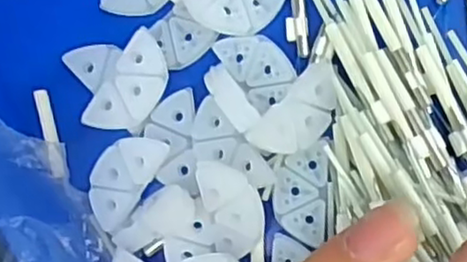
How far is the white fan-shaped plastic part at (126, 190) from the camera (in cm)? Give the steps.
Edges: (158, 140), (101, 228)
Real size ≈ 3.8 cm
Size in the image = √((158 − 101)² + (228 − 140)²) = 105 px
Focal length ≈ 680 px
Distance = focal length × real size ÷ size in the image = 680 × 3.8 ÷ 105 = 24.6 cm
